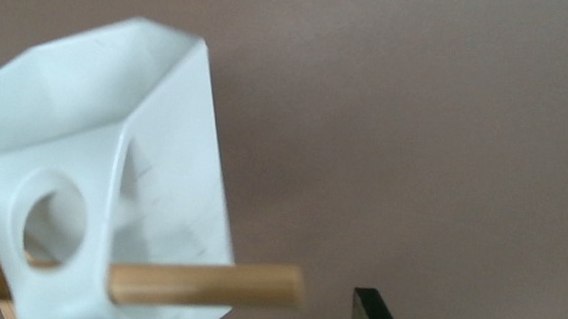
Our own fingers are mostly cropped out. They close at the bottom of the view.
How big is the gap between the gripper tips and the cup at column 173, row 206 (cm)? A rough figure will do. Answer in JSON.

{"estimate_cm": 5}

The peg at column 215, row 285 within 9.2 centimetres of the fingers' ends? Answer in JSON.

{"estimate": true}

